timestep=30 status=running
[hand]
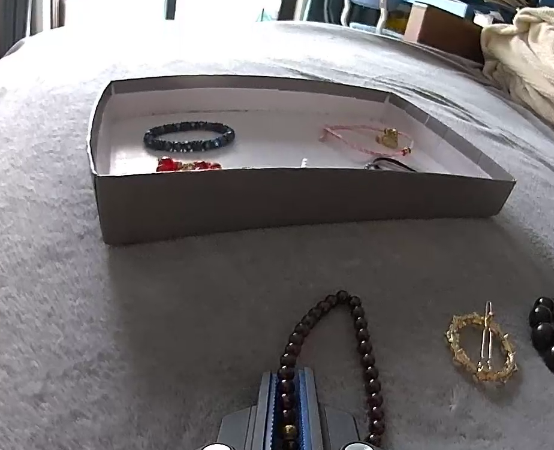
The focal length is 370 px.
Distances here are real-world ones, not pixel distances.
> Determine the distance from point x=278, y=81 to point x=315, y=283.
The distance is about 24.5 centimetres.
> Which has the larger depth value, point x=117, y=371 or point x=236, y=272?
Point x=236, y=272.
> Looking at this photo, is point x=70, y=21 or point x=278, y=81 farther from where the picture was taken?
Point x=70, y=21 is the more distant one.
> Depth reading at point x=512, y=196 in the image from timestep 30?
Roughly 31.1 centimetres from the viewpoint.
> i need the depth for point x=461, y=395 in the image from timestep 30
It's about 12.2 centimetres away.
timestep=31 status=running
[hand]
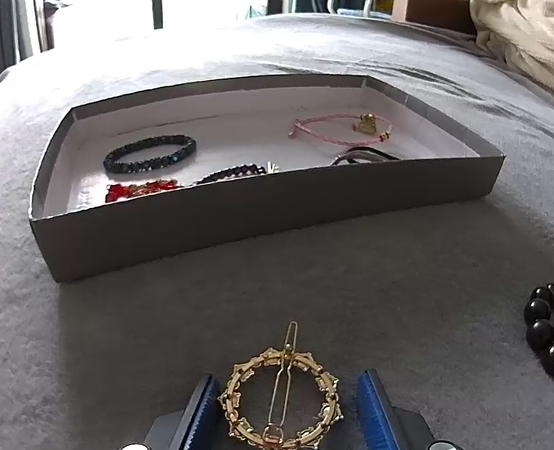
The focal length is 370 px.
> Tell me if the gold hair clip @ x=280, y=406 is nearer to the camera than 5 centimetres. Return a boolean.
false
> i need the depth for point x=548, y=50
The camera is 75.0 centimetres from point x=548, y=50.
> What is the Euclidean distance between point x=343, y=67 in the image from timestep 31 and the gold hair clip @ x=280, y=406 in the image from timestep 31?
roughly 53.6 centimetres
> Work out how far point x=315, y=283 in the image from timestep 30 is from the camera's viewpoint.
Its depth is about 16.4 centimetres.
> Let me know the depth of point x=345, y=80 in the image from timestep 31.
Point x=345, y=80 in the image from timestep 31 sits about 36.3 centimetres away.
